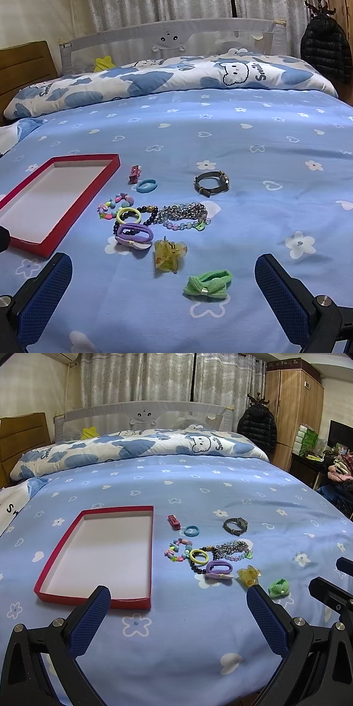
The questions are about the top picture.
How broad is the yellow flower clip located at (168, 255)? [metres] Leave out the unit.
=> 0.036
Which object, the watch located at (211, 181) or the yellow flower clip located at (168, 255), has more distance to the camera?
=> watch
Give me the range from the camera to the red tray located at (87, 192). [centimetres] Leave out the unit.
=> 36.5
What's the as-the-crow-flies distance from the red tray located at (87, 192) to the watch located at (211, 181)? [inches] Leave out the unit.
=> 8.7
